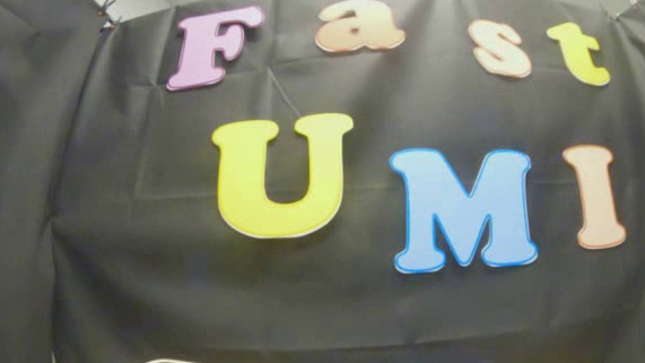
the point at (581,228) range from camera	76.1 centimetres.
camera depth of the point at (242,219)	81.8 centimetres.
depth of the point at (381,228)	80.0 centimetres.
